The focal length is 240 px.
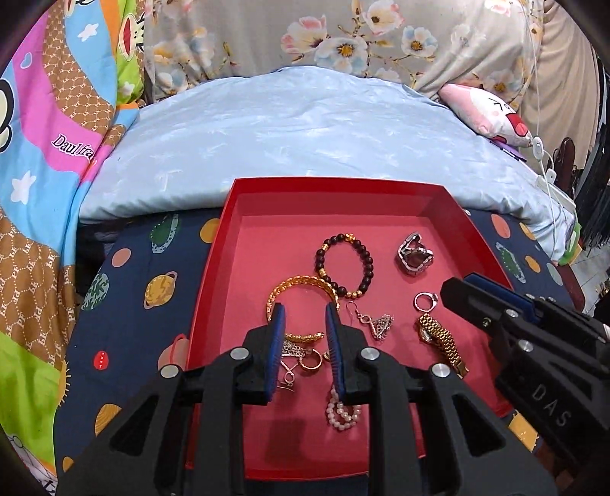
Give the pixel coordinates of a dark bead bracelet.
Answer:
(345,267)

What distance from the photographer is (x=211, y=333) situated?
142 mm

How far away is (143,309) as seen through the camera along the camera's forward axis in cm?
17.3

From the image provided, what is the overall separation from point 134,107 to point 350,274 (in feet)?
2.426

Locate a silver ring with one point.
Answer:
(425, 301)

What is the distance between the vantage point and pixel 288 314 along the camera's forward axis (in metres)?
0.180

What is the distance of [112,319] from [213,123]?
383mm

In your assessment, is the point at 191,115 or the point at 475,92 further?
the point at 475,92

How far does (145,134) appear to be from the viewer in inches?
14.49

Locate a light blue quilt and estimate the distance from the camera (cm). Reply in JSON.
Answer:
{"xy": [305, 134], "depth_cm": 35.1}

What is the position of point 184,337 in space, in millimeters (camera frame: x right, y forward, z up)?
(-96, 160, -72)

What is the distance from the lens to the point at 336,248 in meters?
0.230

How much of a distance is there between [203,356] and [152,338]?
2.90 inches

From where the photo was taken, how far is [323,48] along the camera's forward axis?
68.0cm

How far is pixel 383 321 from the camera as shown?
0.175m

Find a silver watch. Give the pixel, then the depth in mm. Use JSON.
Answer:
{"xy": [414, 256], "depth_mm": 206}

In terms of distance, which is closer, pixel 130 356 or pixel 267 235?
pixel 130 356

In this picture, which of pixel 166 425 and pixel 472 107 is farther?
pixel 472 107

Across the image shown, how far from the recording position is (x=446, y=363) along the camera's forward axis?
14.8 cm

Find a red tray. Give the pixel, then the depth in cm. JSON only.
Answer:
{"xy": [214, 275], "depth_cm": 15.8}

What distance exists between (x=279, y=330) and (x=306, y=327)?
0.082 m

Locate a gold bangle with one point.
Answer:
(301, 290)

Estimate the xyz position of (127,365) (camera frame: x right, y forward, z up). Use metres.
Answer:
(-0.146, 0.134, -0.097)
